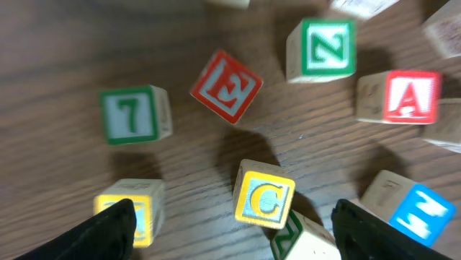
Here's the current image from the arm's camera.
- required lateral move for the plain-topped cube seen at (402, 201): right
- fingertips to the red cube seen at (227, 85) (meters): 0.065
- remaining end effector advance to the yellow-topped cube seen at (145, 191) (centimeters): 3.6
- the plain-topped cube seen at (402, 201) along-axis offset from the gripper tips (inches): 1.3
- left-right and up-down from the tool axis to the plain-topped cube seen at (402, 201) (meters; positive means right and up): (0.100, -0.025)
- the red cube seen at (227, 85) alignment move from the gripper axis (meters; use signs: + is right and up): (-0.001, 0.039)
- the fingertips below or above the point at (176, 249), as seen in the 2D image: above
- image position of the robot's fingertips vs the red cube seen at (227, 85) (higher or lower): lower
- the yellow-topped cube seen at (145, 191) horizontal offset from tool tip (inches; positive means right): -2.0
